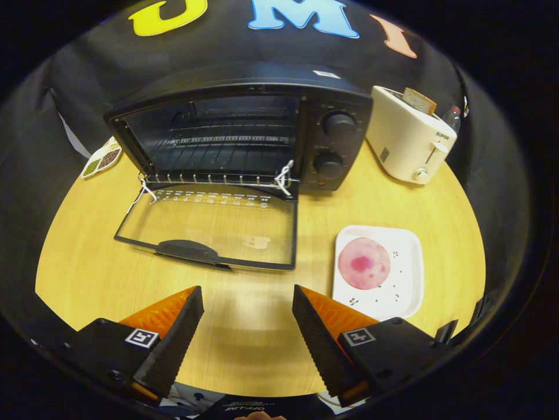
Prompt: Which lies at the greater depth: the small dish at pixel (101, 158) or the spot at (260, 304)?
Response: It's the small dish at pixel (101, 158).

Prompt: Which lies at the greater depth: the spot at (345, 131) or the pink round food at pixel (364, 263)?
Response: It's the pink round food at pixel (364, 263).

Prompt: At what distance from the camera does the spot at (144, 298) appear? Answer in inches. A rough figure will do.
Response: Maybe 6 inches.

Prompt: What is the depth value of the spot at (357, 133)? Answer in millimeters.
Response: The depth is 154 millimeters.

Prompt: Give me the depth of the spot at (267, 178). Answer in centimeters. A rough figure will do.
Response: Looks like 22 centimeters.

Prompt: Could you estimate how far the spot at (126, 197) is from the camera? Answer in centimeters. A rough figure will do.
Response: I'd estimate 25 centimeters.

